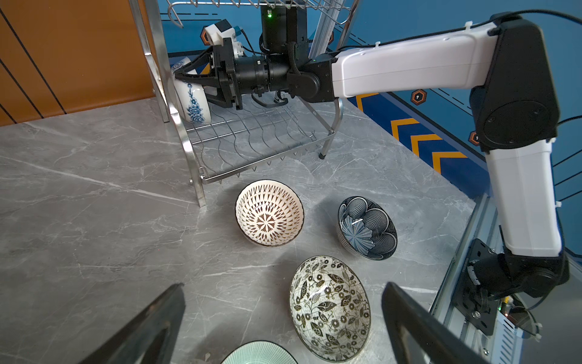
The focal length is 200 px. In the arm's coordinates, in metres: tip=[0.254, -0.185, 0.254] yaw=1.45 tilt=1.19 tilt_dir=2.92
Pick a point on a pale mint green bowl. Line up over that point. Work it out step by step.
Pale mint green bowl: at (257, 352)
Going straight down, the gripper lands at: (241, 339)
Gap right in the picture: about 0.017 m
Gap up in the picture: about -0.013 m
Picture right, in the arm's axes = (cos(yaw), sin(yaw)) = (cos(1.45), sin(1.45)) = (0.121, 0.993)
Picture up, in the arm's axes = (-sin(yaw), cos(yaw)) = (-0.993, 0.121)
Move = gap right * picture right + gap up * picture up = 0.017 * (0.121, 0.993) + (-0.013) * (-0.993, 0.121) = (0.015, 0.015) m
Target = tip + move = (0.254, -0.185) + (0.015, 0.015) = (0.269, -0.170) m
Length of the move = sqrt(0.015^2 + 0.015^2) = 0.021 m
Lined up already (within 0.02 m)? 0.021 >= 0.02, so no
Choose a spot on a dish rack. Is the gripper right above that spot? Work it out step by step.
Dish rack: at (247, 137)
Going straight down, the gripper lands at: (241, 339)
Gap right in the picture: about -0.037 m (measured in the arm's xy plane; from this camera angle, the point appears right of the landing spot)
Gap up in the picture: about 0.374 m
Picture right, in the arm's axes = (cos(yaw), sin(yaw)) = (cos(1.45), sin(1.45)) = (0.121, 0.993)
Picture up, in the arm's axes = (-sin(yaw), cos(yaw)) = (-0.993, 0.121)
Move = gap right * picture right + gap up * picture up = -0.037 * (0.121, 0.993) + 0.374 * (-0.993, 0.121) = (-0.376, 0.009) m
Target = tip + move = (0.254, -0.185) + (-0.376, 0.009) = (-0.122, -0.176) m
Length of the move = sqrt((-0.376)^2 + 0.009^2) = 0.376 m
Lined up (within 0.02 m)? 0.376 >= 0.02, so no
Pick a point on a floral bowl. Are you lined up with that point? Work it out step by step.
Floral bowl: at (328, 298)
Going straight down, the gripper lands at: (241, 339)
Gap right in the picture: about 0.127 m
Gap up in the picture: about 0.050 m
Picture right, in the arm's axes = (cos(yaw), sin(yaw)) = (cos(1.45), sin(1.45)) = (0.121, 0.993)
Picture up, in the arm's axes = (-sin(yaw), cos(yaw)) = (-0.993, 0.121)
Move = gap right * picture right + gap up * picture up = 0.127 * (0.121, 0.993) + 0.050 * (-0.993, 0.121) = (-0.034, 0.132) m
Target = tip + move = (0.254, -0.185) + (-0.034, 0.132) = (0.220, -0.053) m
Length of the move = sqrt((-0.034)^2 + 0.132^2) = 0.136 m
Lined up (within 0.02 m)? 0.136 >= 0.02, so no
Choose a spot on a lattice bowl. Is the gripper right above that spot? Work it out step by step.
Lattice bowl: at (269, 207)
Going straight down, the gripper lands at: (241, 339)
Gap right in the picture: about 0.026 m
Gap up in the picture: about 0.185 m
Picture right, in the arm's axes = (cos(yaw), sin(yaw)) = (cos(1.45), sin(1.45)) = (0.121, 0.993)
Picture up, in the arm's axes = (-sin(yaw), cos(yaw)) = (-0.993, 0.121)
Move = gap right * picture right + gap up * picture up = 0.026 * (0.121, 0.993) + 0.185 * (-0.993, 0.121) = (-0.181, 0.048) m
Target = tip + move = (0.254, -0.185) + (-0.181, 0.048) = (0.073, -0.137) m
Length of the move = sqrt((-0.181)^2 + 0.048^2) = 0.187 m
Lined up (within 0.02 m)? 0.187 >= 0.02, so no
